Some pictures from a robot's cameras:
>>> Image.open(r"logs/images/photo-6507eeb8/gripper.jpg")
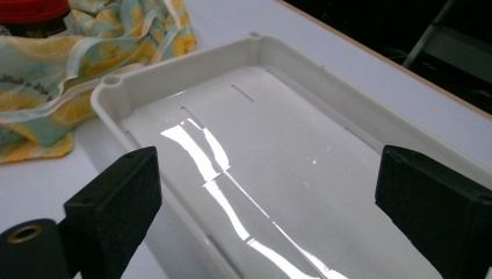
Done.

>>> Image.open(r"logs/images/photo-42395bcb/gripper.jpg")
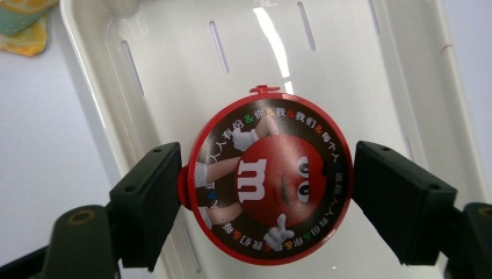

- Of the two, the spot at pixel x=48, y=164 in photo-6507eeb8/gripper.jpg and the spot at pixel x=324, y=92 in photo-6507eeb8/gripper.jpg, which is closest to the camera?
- The spot at pixel x=48, y=164 in photo-6507eeb8/gripper.jpg is the nearer one.
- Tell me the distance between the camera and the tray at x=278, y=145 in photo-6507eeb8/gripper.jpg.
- Its depth is about 9.1in.
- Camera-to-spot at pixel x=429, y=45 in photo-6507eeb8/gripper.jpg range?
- The spot at pixel x=429, y=45 in photo-6507eeb8/gripper.jpg sits about 58.0in away.
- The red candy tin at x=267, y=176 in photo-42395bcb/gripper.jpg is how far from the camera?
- 3.0in from the camera.
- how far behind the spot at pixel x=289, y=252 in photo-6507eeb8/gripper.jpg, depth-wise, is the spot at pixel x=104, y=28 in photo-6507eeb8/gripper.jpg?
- Roughly 3.5in.
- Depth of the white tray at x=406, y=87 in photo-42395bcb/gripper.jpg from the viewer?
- It's roughly 7.5in from the lens.
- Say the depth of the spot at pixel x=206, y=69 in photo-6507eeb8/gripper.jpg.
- It's 10.5in away.
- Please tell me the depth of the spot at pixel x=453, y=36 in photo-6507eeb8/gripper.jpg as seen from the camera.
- It's about 54.8in away.
